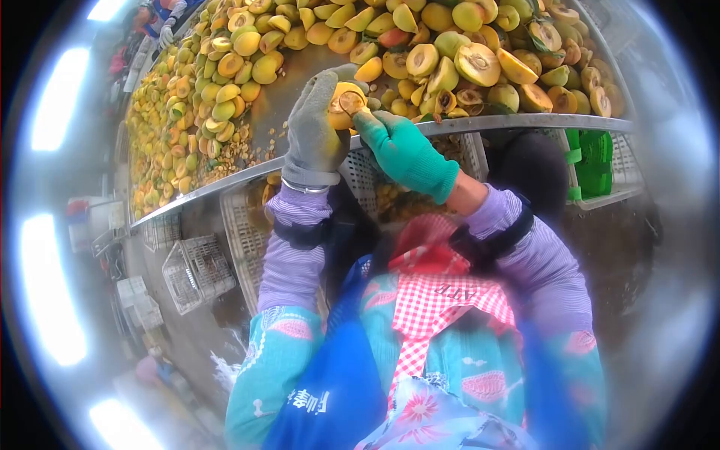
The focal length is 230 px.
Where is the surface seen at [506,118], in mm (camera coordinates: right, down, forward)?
(198, -152, 266)

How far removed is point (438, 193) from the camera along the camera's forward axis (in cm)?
22.5

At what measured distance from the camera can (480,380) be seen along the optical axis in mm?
153

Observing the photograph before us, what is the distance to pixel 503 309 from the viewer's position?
0.193m

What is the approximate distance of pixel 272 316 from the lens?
250 millimetres

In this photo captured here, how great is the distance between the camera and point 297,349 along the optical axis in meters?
0.213

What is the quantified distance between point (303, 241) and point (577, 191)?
0.580 meters

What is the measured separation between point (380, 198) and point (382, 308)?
0.572 metres

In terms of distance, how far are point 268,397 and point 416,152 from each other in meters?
0.269

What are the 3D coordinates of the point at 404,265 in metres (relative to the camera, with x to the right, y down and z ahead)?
(0.062, 0.076, 0.401)

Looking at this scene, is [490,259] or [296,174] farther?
[490,259]

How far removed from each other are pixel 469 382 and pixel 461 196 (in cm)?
18.3

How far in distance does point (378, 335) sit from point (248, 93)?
1.919 feet

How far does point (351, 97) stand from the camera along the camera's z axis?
0.246 m

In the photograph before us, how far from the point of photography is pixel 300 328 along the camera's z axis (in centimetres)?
24.6

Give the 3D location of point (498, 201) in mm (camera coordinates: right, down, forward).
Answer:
(138, -24, 219)

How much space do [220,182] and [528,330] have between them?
25.48 inches

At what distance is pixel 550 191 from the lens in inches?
9.41

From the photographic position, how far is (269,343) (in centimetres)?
21.1
